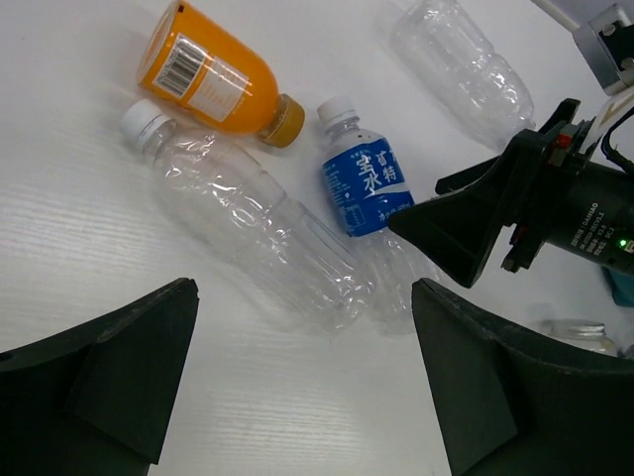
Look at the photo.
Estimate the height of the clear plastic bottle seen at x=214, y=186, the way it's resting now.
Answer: Its top is 0.040 metres up.
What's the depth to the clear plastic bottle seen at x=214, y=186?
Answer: Somewhere near 0.265 metres.
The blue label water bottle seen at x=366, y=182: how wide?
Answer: The blue label water bottle seen at x=366, y=182: about 0.057 metres.
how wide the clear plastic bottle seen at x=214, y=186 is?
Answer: Somewhere near 0.068 metres.
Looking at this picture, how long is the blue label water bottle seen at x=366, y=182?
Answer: It measures roughly 0.112 metres.
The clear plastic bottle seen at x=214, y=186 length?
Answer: That's around 0.228 metres.
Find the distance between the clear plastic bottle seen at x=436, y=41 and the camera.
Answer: Maybe 0.442 metres.
